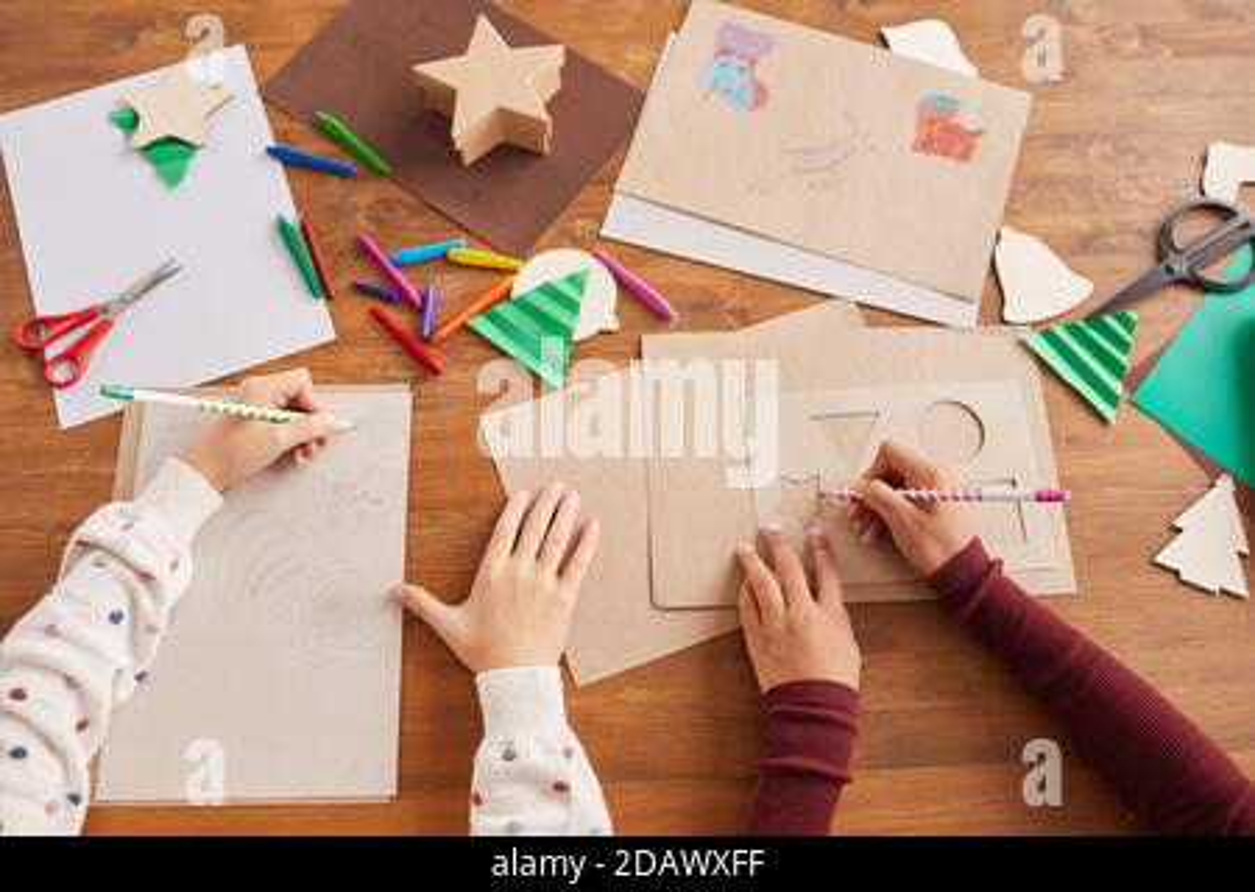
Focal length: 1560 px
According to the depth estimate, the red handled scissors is 117.4 centimetres from the camera.
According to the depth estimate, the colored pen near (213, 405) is 107.1 centimetres from the camera.
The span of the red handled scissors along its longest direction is 12.8 centimetres.
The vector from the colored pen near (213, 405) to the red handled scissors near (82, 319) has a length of 17.6 centimetres.
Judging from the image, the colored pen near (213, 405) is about 17.6 centimetres long.
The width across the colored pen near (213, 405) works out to 0.8 centimetres.
